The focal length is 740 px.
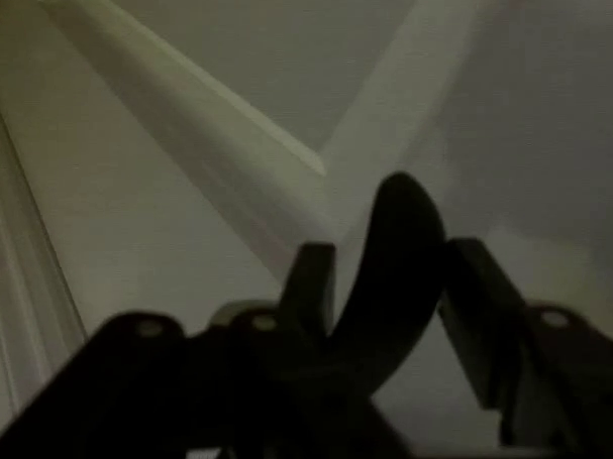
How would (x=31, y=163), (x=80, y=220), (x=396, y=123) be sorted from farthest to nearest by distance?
(x=31, y=163)
(x=80, y=220)
(x=396, y=123)

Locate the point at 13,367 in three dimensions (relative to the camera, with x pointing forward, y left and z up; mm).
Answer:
(414, 168, -79)

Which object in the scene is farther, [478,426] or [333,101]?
[333,101]

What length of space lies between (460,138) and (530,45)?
0.117 ft

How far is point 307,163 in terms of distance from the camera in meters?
0.304

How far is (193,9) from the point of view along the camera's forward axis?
44.7 cm

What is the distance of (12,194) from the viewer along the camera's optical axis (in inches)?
22.01

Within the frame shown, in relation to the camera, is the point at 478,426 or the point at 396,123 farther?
the point at 396,123

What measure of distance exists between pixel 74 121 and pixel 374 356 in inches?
16.92

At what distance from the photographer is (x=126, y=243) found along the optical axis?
1.298 feet

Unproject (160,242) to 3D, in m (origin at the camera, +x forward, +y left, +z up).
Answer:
(0.370, 0.074, -0.007)

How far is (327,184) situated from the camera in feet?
0.948

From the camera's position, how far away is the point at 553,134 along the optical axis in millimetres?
221

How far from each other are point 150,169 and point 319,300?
288 millimetres

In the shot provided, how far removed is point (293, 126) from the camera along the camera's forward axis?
1.054ft

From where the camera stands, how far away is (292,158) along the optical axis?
0.314 meters

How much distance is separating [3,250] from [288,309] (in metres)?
0.434

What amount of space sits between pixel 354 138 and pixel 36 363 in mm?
227

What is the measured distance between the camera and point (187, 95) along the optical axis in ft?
1.355

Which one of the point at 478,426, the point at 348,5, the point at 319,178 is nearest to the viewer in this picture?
the point at 478,426

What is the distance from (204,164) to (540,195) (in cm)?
19.1

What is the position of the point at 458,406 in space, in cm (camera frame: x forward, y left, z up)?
(21.1, -4.2, -4.9)
